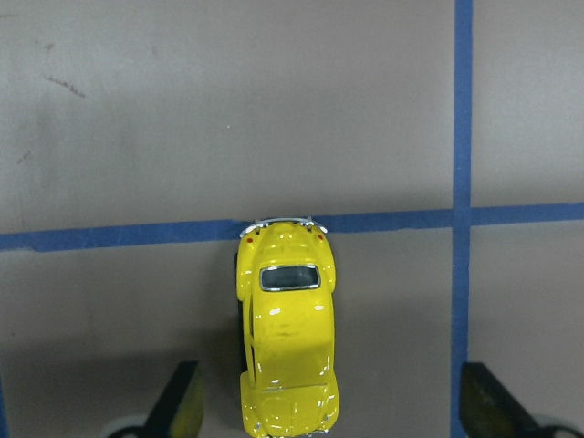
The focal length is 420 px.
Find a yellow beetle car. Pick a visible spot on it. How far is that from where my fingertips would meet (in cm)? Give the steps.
Where the fingertips would meet: pixel (327, 372), depth ≈ 16.0 cm
Yellow beetle car: pixel (285, 262), depth ≈ 17.4 cm
Forward = object depth - fingertip depth = 17.4 - 16.0 = 1.4 cm
Right of the fingertips ≈ -1.6 cm
Down from the fingertips ≈ -4.0 cm
Distance = √(forward² + right² + down²) = √(1.4² + (-1.6)² + (-4.0)²) = 4.5 cm
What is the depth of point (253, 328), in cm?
17.1
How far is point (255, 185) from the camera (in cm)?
20.2
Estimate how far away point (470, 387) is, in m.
0.136
